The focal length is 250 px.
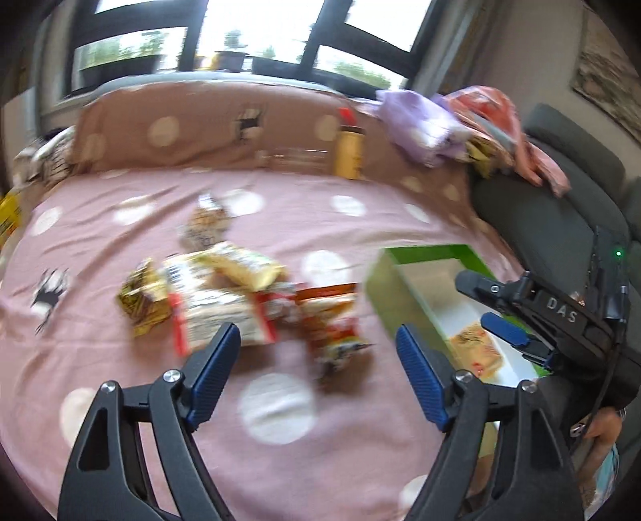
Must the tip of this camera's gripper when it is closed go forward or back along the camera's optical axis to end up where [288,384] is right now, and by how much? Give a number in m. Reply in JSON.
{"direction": "forward", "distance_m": 0.083}

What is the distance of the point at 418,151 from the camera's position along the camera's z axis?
0.577m

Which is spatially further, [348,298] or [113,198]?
[113,198]

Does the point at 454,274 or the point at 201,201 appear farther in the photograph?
the point at 454,274

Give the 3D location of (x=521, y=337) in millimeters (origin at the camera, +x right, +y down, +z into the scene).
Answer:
(193, 72, 169)

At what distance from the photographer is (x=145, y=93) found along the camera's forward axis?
1.120 feet

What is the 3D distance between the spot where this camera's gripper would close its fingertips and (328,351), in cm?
10.0

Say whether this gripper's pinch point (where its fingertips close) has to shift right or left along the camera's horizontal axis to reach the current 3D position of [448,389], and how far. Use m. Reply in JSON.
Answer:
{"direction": "right", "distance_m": 0.044}

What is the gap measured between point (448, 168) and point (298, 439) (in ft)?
2.804

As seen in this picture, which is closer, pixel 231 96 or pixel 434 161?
pixel 231 96

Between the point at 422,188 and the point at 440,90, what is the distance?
0.825 m

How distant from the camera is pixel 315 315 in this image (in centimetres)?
22.5

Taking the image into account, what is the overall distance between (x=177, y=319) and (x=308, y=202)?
319 millimetres

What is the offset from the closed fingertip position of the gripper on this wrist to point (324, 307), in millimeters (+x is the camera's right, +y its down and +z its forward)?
(4, 8, 95)

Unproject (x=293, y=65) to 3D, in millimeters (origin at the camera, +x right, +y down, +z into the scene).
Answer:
(-134, -975, 922)

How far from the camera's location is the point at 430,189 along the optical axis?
724mm

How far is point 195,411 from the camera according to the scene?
62mm

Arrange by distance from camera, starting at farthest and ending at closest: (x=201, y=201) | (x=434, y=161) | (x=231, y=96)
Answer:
(x=434, y=161) > (x=231, y=96) > (x=201, y=201)

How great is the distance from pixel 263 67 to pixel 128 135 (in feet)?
2.892

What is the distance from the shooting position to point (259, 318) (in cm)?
23.7

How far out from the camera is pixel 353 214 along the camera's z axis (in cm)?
46.1

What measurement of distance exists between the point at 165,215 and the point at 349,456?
392 millimetres

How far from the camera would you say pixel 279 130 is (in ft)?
1.685

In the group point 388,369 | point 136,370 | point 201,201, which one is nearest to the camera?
point 136,370

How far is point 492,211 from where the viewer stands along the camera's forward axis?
0.716 metres

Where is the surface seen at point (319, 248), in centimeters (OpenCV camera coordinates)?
(-0.3, -2.0, 36.4)

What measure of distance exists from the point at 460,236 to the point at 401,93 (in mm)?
474
